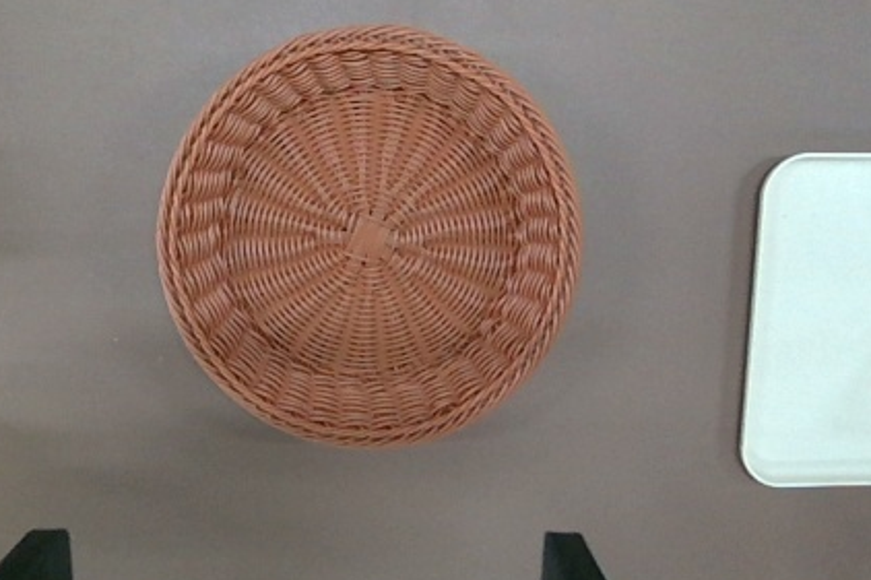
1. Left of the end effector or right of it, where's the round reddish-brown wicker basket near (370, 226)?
Right!
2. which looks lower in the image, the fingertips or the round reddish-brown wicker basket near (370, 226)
The fingertips are lower in the image.
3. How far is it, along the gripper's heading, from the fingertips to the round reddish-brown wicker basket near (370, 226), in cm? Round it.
Still 44 cm.
